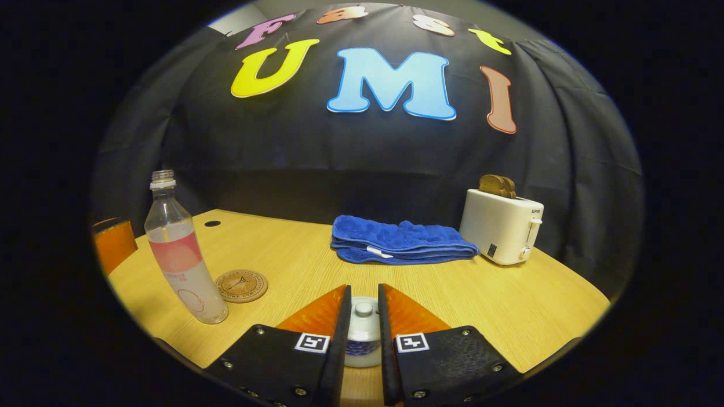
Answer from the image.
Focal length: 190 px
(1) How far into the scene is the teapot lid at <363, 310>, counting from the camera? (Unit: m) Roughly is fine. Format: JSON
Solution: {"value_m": 0.11}
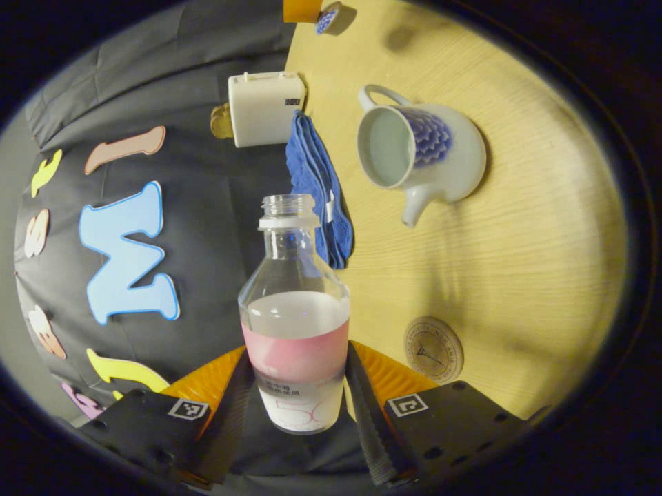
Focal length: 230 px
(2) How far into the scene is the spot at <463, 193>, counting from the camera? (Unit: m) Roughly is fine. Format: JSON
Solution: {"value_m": 0.13}
